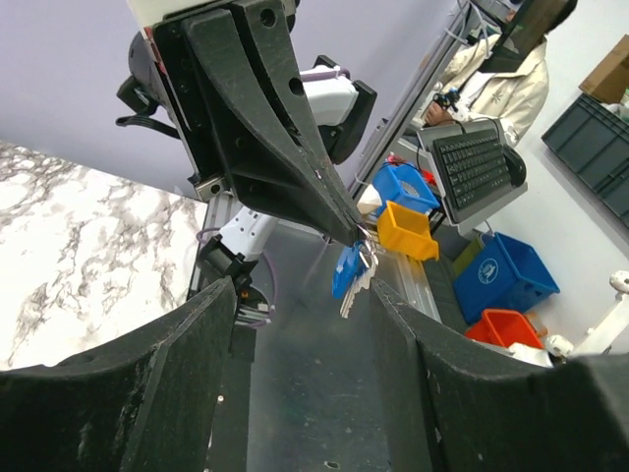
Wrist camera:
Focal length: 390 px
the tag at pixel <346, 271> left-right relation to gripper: right
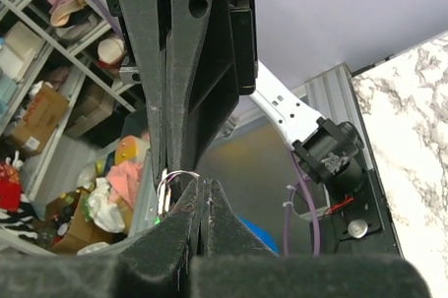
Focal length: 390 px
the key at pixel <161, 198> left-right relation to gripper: left
